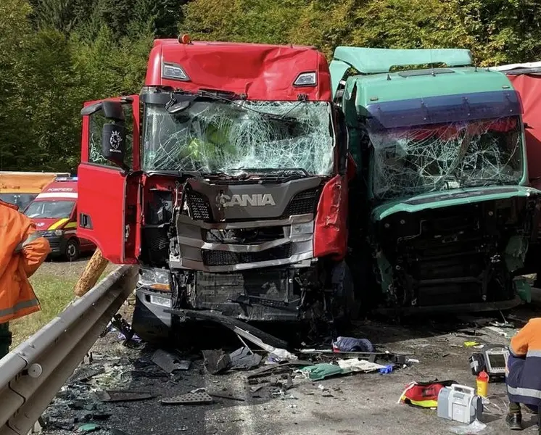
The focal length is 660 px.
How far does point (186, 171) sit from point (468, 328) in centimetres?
398

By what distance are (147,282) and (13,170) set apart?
26.5m

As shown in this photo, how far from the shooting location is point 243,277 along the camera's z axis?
631cm

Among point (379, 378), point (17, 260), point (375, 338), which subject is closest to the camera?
point (17, 260)

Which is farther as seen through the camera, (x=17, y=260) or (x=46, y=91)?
(x=46, y=91)

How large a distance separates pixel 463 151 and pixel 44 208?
12.8 m

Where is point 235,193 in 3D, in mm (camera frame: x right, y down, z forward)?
(-325, -218, 6098)

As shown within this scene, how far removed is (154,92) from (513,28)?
12563 millimetres

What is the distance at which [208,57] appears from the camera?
683 cm

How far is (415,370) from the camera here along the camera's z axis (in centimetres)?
604

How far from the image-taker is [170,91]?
647cm

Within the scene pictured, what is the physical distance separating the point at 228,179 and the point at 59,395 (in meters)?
2.41

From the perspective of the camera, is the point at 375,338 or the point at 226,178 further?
the point at 375,338

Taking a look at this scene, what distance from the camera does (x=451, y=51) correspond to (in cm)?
934

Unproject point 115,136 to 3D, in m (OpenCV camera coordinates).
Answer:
(-1.43, -0.74, 6.08)

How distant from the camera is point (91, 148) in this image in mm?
7301

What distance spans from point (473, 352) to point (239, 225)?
109 inches

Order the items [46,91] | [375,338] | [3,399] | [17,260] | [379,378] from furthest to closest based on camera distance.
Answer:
1. [46,91]
2. [375,338]
3. [379,378]
4. [17,260]
5. [3,399]

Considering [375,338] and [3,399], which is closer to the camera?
[3,399]

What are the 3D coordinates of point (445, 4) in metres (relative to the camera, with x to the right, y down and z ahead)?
(4.46, -5.42, 16.83)

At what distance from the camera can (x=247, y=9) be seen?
29562mm

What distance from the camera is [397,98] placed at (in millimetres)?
7867

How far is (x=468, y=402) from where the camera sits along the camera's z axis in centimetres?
459
